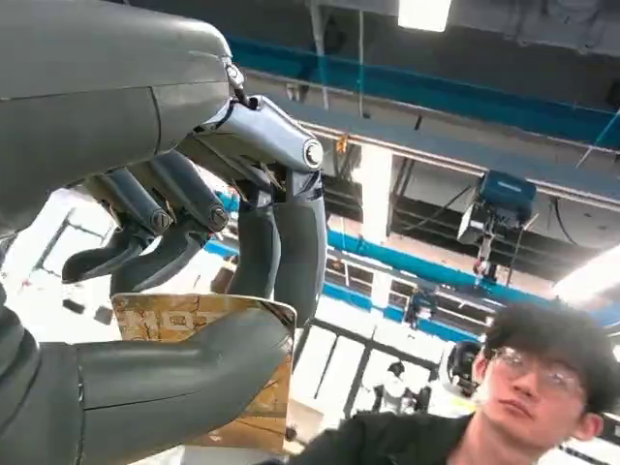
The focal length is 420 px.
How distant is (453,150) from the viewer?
93.51 inches

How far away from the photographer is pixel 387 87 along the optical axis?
7.496 ft

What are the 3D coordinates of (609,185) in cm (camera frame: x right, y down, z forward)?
(155.7, -24.5, 220.6)

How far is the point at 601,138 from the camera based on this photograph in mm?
1992

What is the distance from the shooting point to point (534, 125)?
2.09 metres

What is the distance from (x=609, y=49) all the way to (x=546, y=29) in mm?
266

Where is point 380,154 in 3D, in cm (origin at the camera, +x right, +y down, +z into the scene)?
(42.7, -47.9, 257.1)

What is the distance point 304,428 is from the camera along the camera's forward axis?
2501 mm

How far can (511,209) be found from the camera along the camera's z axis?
2067 mm

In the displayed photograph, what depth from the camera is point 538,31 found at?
1.78 m

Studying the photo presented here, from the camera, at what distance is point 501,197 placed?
6.676 feet

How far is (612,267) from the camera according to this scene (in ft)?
8.67

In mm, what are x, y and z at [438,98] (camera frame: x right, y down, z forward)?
(674, -709, 2218)
